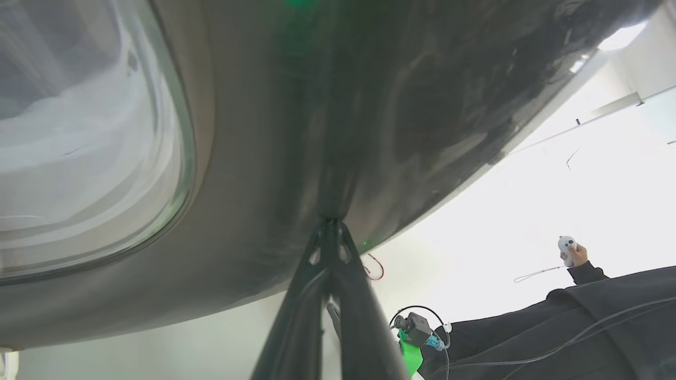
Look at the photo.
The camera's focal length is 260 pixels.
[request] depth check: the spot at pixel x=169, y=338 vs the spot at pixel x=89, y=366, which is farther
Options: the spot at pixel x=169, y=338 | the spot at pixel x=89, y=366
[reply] the spot at pixel x=169, y=338
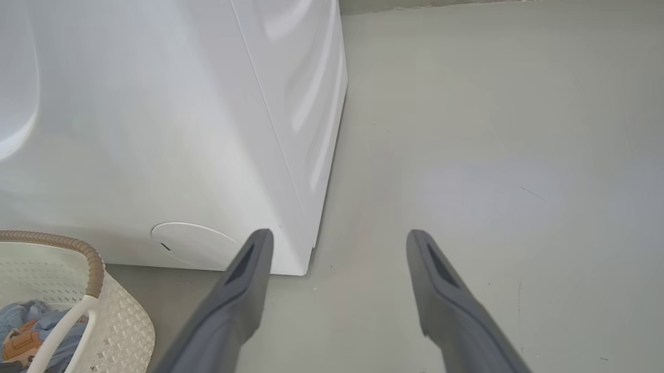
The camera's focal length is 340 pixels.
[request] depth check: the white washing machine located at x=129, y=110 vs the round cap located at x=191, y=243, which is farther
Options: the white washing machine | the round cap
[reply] the round cap
